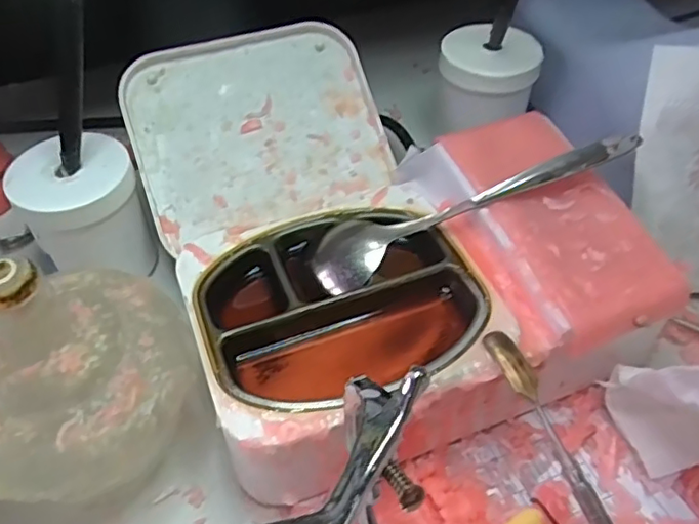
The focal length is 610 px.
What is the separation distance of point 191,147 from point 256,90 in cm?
4.5

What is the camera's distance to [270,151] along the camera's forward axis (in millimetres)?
308

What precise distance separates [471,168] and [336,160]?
0.076 meters

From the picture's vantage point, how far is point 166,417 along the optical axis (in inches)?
8.39

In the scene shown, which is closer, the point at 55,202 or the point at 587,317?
the point at 587,317

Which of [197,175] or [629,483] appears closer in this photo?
[629,483]

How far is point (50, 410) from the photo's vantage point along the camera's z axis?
0.200 m

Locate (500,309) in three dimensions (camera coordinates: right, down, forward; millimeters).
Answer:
(59, 18, 239)

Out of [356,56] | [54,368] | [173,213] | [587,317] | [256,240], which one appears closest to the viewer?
[54,368]

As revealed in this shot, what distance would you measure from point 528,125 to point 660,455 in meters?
0.154

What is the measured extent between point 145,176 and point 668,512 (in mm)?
264

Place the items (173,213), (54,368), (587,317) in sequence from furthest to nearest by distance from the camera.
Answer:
(173,213) > (587,317) > (54,368)

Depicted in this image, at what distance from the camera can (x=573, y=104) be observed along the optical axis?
13.01 inches

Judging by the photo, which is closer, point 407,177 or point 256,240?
point 256,240

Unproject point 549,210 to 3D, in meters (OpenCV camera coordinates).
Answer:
(0.083, -0.021, 0.256)

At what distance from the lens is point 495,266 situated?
0.253 m

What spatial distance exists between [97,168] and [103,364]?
0.108m

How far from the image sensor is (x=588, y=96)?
1.049ft

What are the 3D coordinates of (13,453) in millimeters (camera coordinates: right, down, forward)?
(-109, 62, 196)

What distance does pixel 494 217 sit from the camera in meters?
0.255

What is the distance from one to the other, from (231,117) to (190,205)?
5.0 cm

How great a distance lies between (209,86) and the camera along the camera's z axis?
0.306 meters

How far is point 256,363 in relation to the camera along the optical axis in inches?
9.56
